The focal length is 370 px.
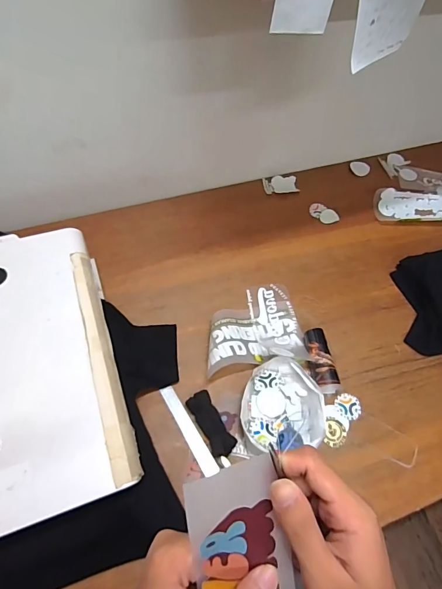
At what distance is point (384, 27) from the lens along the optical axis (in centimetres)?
52.5

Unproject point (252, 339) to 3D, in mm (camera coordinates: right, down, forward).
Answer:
(71, 101, 836)

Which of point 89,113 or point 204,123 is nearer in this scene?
point 89,113

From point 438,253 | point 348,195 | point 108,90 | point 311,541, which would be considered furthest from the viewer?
point 348,195

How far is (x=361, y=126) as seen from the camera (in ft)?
3.806

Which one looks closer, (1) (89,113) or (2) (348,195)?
(1) (89,113)

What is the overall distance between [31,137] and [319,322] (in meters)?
0.780

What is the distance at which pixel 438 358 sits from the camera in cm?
85.8

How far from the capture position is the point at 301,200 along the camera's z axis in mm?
1101

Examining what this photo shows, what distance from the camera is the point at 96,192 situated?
0.983 metres

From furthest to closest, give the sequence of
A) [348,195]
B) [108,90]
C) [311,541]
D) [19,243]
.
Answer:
[348,195], [108,90], [19,243], [311,541]

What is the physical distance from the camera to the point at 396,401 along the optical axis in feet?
2.655

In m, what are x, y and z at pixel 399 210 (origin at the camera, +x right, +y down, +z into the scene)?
(0.529, -0.249, 1.099)

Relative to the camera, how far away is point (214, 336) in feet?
2.639

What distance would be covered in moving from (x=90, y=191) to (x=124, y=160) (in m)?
0.122

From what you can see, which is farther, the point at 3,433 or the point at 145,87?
the point at 145,87

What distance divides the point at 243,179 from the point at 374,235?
0.414 m

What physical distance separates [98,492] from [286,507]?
41.8cm

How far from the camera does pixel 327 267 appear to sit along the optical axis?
3.161ft

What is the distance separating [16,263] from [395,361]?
0.828 metres

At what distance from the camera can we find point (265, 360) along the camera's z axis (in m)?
0.820

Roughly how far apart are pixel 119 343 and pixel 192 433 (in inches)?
9.57

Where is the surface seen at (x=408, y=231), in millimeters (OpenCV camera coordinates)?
(530, -179, 1045)
